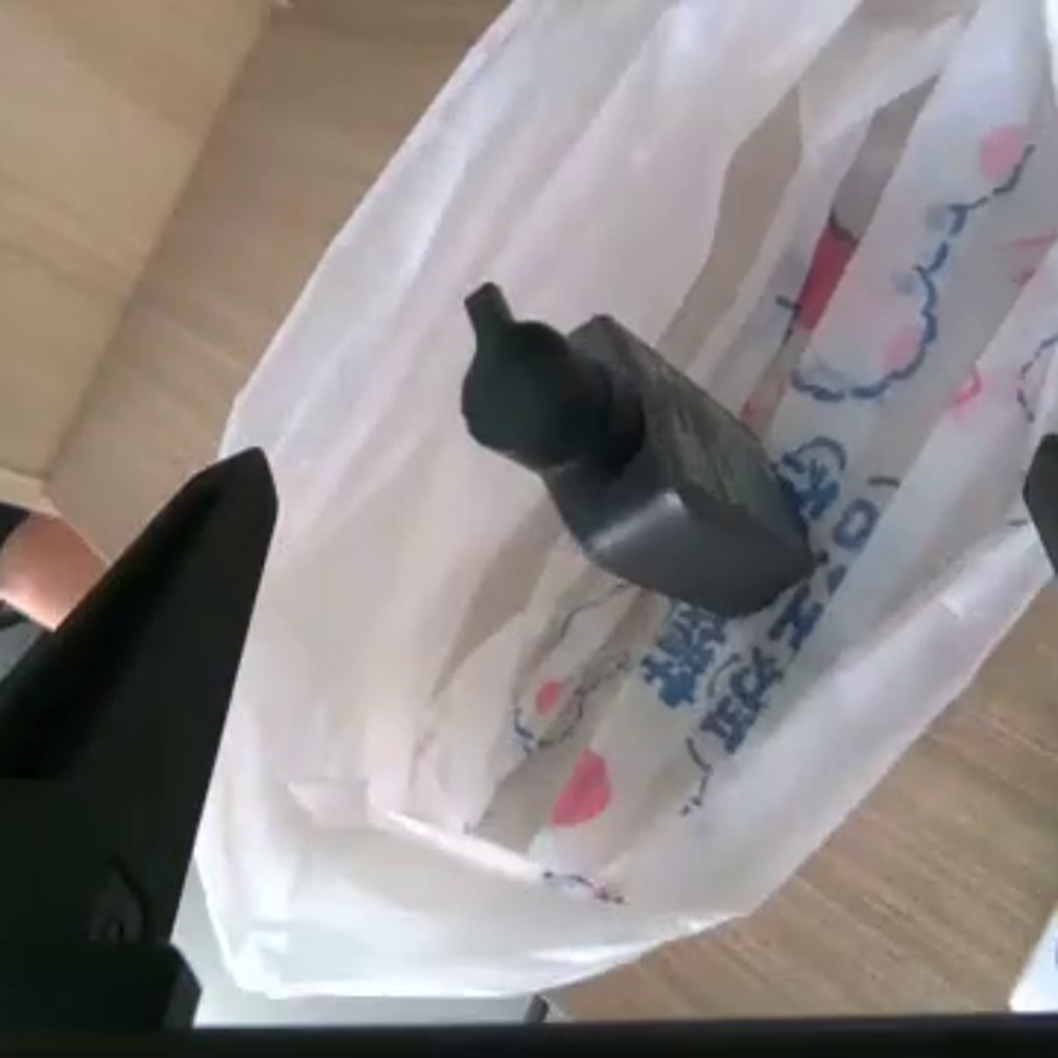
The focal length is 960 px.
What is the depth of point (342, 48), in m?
0.54
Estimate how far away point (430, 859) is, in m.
0.29
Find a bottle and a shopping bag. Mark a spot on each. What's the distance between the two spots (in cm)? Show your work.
Bottle: at (580, 407), depth ≈ 22.2 cm
Shopping bag: at (894, 201), depth ≈ 32.4 cm
Difference across the image ≈ 13.6 cm
Depth difference = 32.4 − 22.2 = 10.2 cm
Total distance = √(difference across the image² + depth difference²) = √(13.6² + 10.2²) = 17.0 cm
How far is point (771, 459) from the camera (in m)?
0.32
